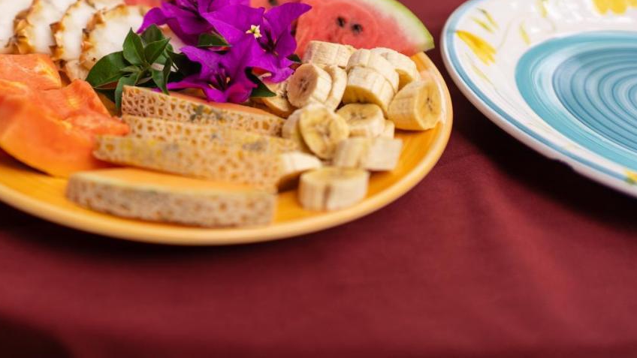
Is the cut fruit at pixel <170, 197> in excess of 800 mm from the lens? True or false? False
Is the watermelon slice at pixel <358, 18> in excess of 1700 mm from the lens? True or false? False
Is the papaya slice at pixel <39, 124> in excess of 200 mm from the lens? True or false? True
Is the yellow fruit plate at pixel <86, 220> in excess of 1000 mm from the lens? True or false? False
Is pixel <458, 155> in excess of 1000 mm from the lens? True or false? False
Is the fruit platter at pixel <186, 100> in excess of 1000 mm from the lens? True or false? False
